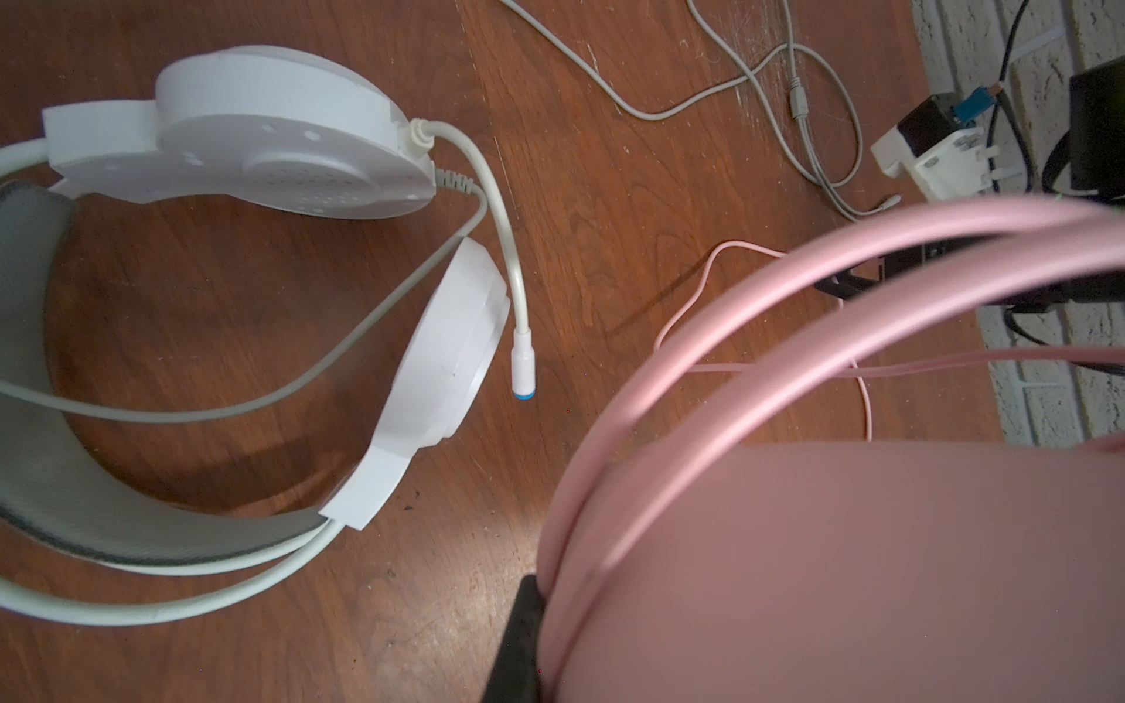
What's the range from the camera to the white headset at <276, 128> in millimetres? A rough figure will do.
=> 134 mm
